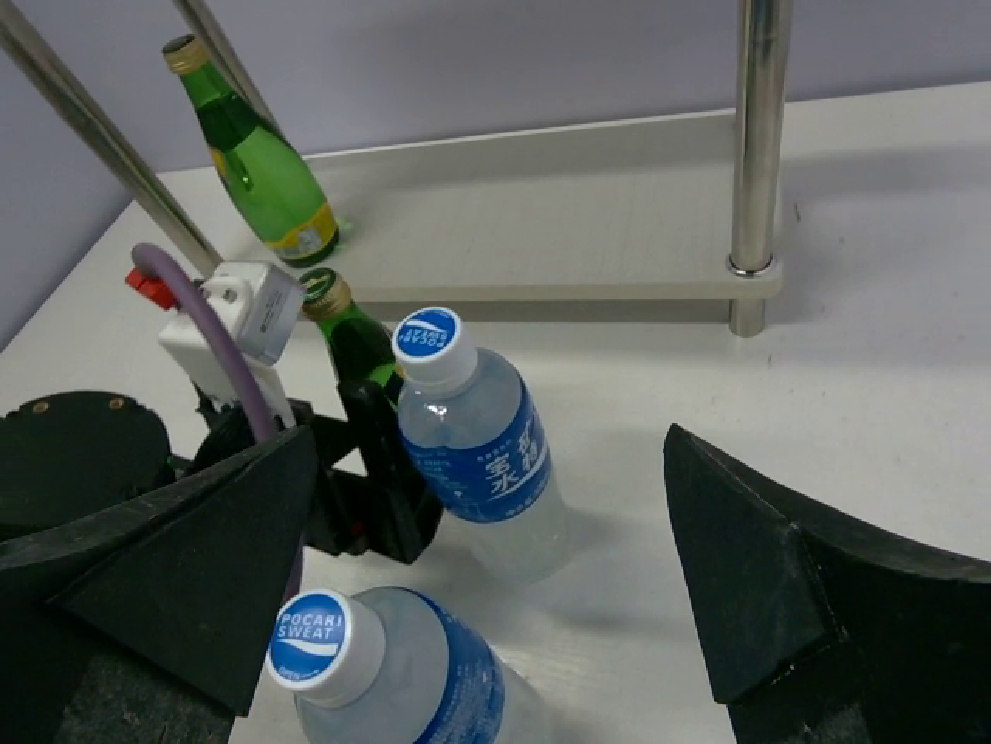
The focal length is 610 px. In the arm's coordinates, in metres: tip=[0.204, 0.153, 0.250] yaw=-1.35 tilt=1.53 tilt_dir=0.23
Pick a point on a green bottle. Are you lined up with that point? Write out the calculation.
Green bottle: at (360, 341)
Going straight down, the gripper lands at: (622, 665)
Offset right in the image ≈ -0.111 m
Offset up in the image ≈ 0.143 m
Image right, in the arm's axes = (cos(yaw), sin(yaw)) = (cos(-1.35), sin(-1.35)) = (0.219, -0.976)
Image up, in the arm's axes = (-sin(yaw), cos(yaw)) = (0.976, 0.219)
Move = offset right × image right + offset up × image up = -0.111 × (0.219, -0.976) + 0.143 × (0.976, 0.219) = (0.115, 0.140) m
New position = tip + move = (0.204, 0.153) + (0.115, 0.140) = (0.319, 0.293) m
Distance to move = √(0.115² + 0.140²) = 0.181 m
Lined up (within 0.02 m)? 0.181 ≥ 0.02, so no
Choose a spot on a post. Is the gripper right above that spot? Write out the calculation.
Post: at (762, 76)
Going straight down, the gripper lands at: (622, 665)
Offset right in the image ≈ 0.120 m
Offset up in the image ≈ 0.223 m
Image right, in the arm's axes = (cos(yaw), sin(yaw)) = (cos(-1.35), sin(-1.35)) = (0.219, -0.976)
Image up, in the arm's axes = (-sin(yaw), cos(yaw)) = (0.976, 0.219)
Move = offset right × image right + offset up × image up = 0.120 × (0.219, -0.976) + 0.223 × (0.976, 0.219) = (0.244, -0.068) m
New position = tip + move = (0.204, 0.153) + (0.244, -0.068) = (0.448, 0.085) m
Distance to move = √(0.244² + (-0.068)²) = 0.253 m
Lined up (within 0.02 m)? 0.253 ≥ 0.02, so no
